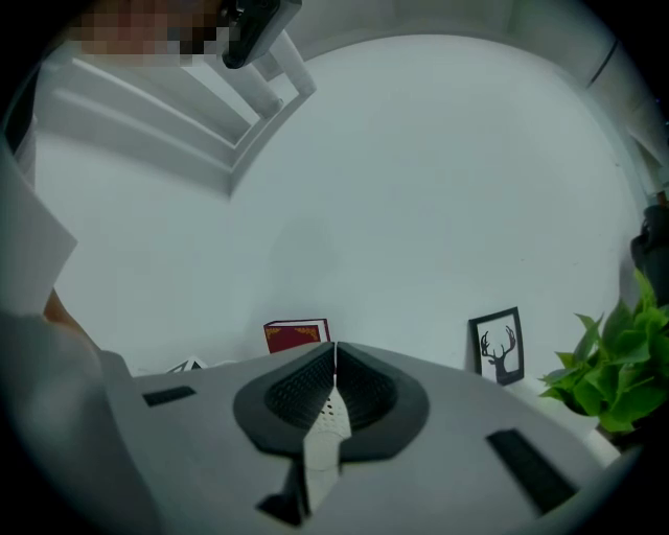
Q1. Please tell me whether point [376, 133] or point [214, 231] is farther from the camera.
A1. point [214, 231]

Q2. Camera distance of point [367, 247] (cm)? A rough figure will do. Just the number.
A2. 41

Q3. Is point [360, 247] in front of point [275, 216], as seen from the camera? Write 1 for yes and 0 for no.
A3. 1

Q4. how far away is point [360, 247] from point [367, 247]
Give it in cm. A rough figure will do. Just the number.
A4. 2

